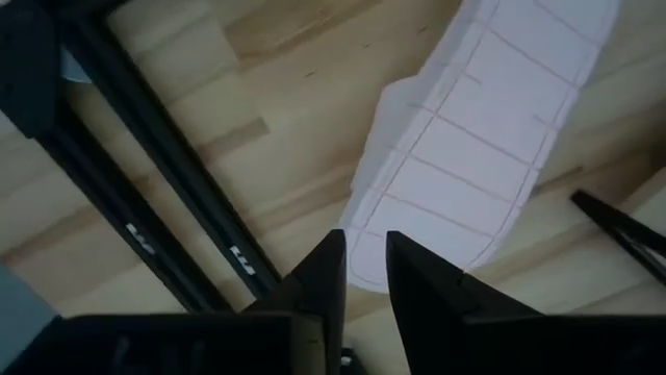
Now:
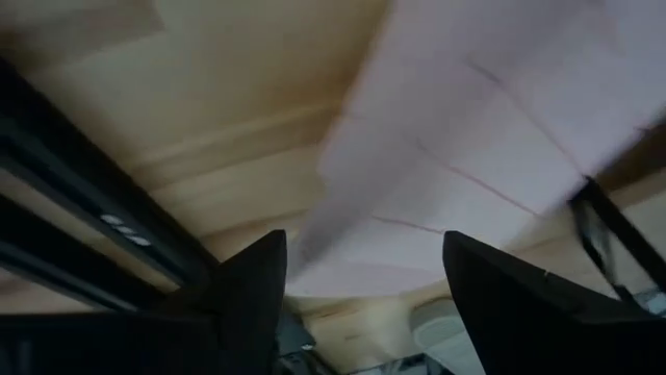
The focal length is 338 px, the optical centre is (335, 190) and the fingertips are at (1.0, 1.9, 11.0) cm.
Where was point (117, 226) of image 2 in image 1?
[238, 257]
